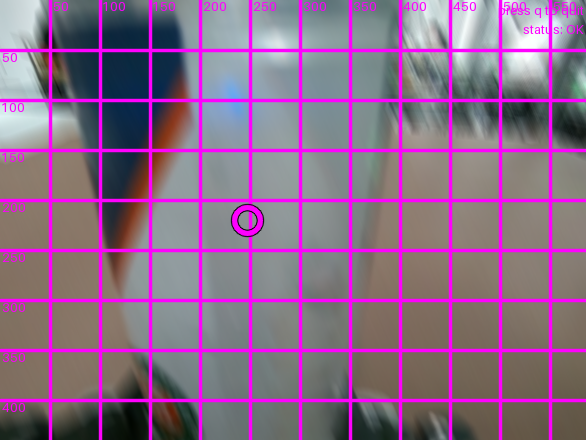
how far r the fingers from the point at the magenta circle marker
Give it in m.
0.109
